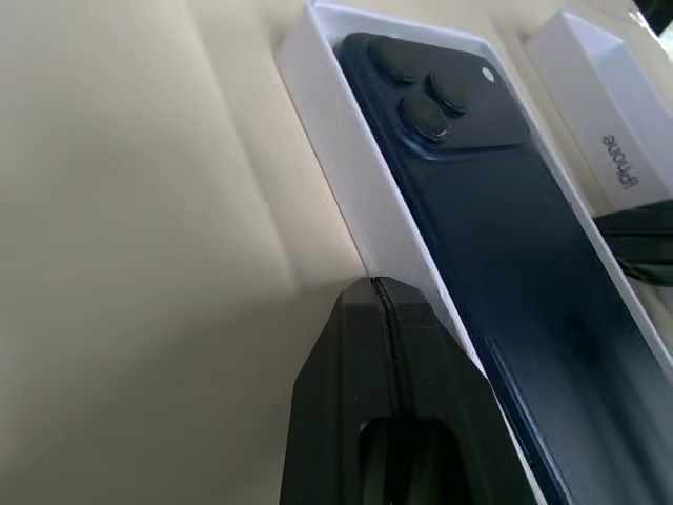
sensor-to-spot at pixel x=241, y=426 distance: 78 millimetres
the spot at pixel x=114, y=442 or the spot at pixel x=566, y=127 in front: The spot at pixel x=114, y=442
depth to the spot at pixel x=31, y=110: 84 millimetres
viewer distance to the spot at pixel x=618, y=128: 217 millimetres
the spot at pixel x=98, y=448 depth from viewpoint: 67 millimetres
the spot at pixel x=167, y=40 range from camera: 108 millimetres
